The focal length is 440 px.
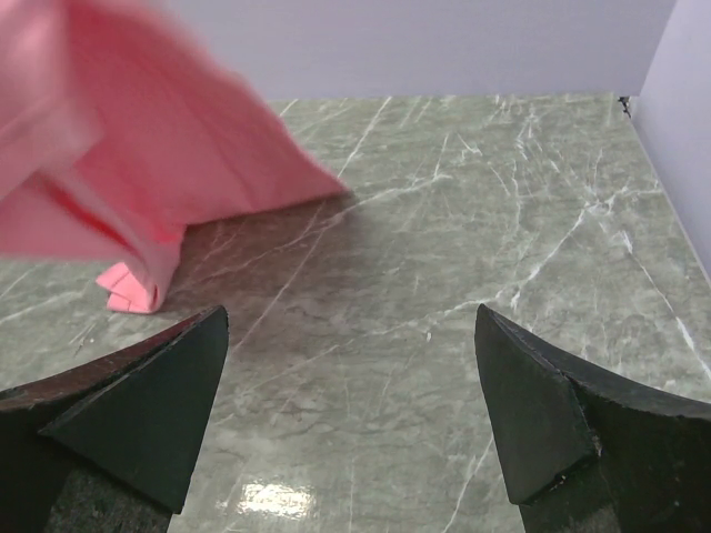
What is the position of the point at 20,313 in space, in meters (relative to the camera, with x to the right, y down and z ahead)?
(-0.364, 0.052, 0.457)

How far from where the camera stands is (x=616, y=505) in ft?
0.222

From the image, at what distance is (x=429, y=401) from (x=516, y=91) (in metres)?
0.503

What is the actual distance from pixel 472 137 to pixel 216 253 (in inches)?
14.36

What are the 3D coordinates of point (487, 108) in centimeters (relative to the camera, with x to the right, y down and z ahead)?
(17.8, -22.7, 62.8)

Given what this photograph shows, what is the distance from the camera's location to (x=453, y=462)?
12.82 inches

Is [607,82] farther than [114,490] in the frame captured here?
Yes

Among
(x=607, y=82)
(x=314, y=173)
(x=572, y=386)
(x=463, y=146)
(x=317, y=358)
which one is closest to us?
(x=572, y=386)

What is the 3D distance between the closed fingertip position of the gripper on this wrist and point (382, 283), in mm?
292

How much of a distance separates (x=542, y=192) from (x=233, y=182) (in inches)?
13.78

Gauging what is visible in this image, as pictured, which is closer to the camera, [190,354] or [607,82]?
[190,354]

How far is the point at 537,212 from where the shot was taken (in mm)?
485

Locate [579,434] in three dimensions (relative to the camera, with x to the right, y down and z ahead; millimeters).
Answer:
(38, 30, 76)

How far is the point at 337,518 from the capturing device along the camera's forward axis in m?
0.309

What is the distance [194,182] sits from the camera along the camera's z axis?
1.465 feet

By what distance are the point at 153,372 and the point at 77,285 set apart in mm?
462

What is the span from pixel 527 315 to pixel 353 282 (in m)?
0.169

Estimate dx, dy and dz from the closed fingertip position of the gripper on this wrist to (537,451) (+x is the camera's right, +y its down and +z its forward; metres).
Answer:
(0.043, 0.022, -0.055)

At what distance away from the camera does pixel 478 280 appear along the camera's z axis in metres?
0.433

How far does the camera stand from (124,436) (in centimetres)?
8.7

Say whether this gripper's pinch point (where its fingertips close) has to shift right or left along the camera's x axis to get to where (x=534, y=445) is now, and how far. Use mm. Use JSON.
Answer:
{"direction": "right", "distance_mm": 43}

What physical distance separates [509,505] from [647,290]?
9.59 inches

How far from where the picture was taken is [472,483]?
31.5 centimetres

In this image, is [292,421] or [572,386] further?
[292,421]

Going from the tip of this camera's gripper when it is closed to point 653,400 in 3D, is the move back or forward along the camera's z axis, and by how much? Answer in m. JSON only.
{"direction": "back", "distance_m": 0.077}

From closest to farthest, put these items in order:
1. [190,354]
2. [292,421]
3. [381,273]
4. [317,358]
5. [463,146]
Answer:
[190,354]
[292,421]
[317,358]
[381,273]
[463,146]

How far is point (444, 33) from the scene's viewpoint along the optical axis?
59.9 centimetres
